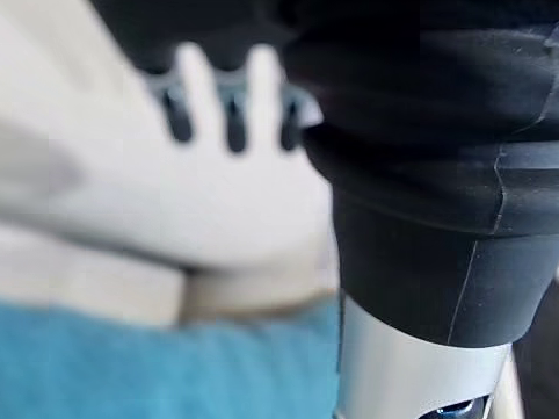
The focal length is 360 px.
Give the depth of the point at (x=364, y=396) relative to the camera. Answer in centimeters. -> 9.2
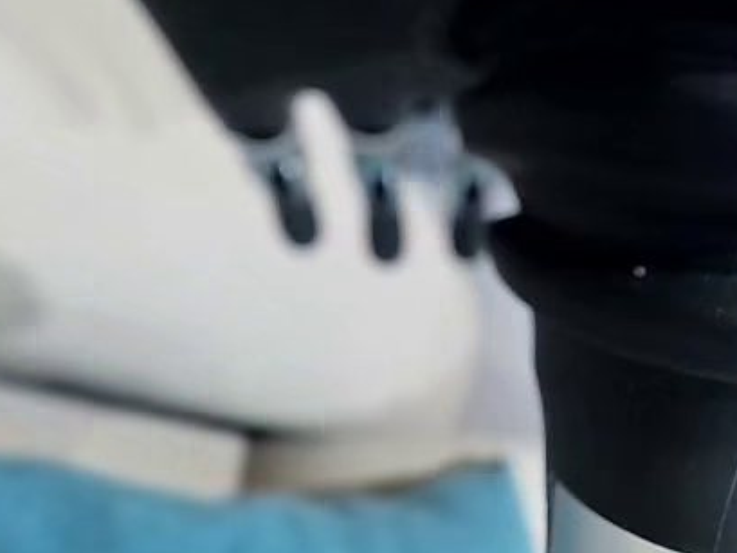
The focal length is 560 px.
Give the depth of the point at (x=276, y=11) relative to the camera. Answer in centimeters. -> 7.6
